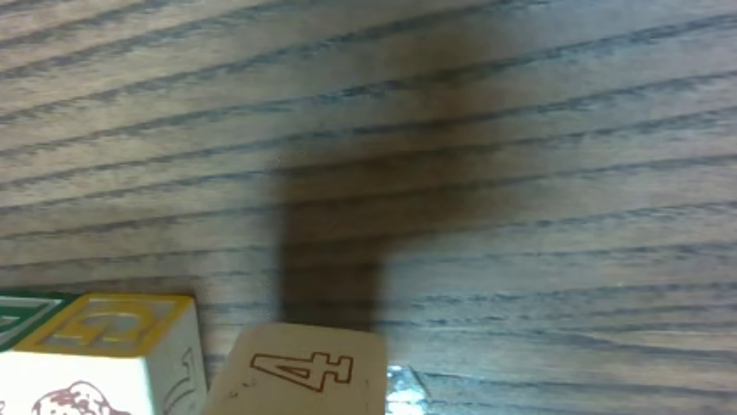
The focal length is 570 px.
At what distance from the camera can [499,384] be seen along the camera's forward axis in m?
0.131

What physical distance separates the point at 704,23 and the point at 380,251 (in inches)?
2.83

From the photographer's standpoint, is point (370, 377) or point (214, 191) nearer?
point (370, 377)

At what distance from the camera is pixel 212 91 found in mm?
118

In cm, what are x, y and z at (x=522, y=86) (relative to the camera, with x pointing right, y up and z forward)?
(2.9, 2.3, 11.3)

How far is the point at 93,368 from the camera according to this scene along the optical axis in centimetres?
10.6

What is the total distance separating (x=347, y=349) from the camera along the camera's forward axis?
4.14 inches

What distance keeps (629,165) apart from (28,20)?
0.128m

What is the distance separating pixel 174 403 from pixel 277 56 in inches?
3.04

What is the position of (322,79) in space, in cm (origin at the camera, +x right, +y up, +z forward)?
(-1.0, 2.6, 11.6)

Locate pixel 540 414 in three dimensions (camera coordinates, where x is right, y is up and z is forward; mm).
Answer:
(39, -47, 132)

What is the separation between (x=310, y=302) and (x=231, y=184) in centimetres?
3.2

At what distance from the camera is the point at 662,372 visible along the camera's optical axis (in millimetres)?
126

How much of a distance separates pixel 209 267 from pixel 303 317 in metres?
0.025

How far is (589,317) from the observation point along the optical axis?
12.4 cm

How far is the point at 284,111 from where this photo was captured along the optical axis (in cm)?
11.8

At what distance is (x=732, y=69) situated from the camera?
0.109 m

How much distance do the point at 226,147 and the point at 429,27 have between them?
0.048 metres

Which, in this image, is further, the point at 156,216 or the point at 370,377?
the point at 156,216

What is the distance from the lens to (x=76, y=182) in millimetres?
127

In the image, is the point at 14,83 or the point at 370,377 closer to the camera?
the point at 370,377
